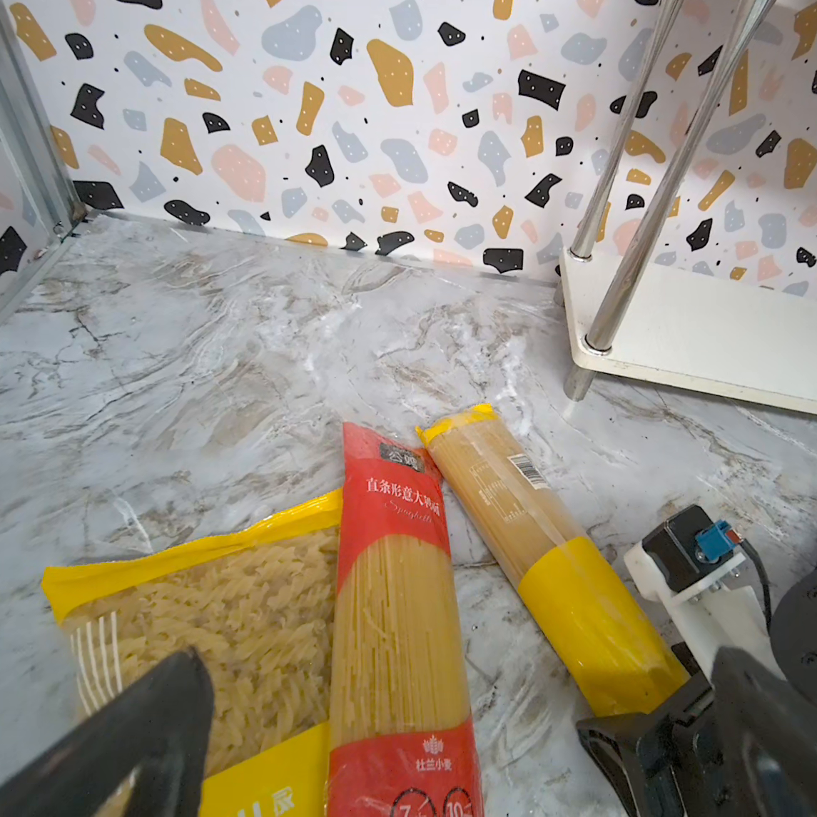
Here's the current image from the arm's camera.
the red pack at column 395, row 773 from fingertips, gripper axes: left: 1in, down: 6in, forward: 3in
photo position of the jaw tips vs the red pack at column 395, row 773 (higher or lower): higher
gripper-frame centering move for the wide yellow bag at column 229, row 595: left: 6in, down: 5in
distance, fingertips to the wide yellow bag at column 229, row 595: 9in
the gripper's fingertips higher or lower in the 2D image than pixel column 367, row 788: higher
